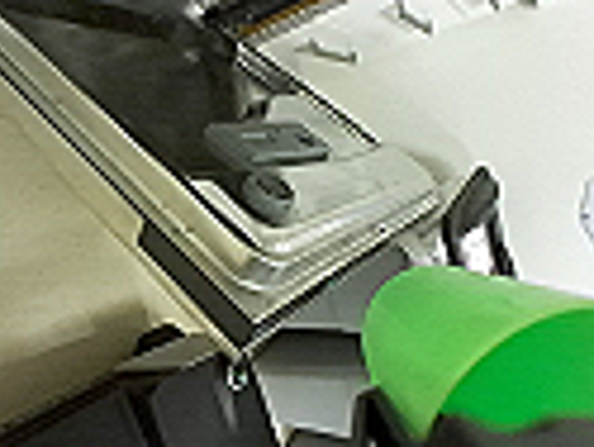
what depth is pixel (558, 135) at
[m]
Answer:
Depth: 1.177 metres.
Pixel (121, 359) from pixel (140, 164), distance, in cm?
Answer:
66.1 centimetres
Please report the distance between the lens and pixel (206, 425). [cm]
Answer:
Approximately 72.9 centimetres.
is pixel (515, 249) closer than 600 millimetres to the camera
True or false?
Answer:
False
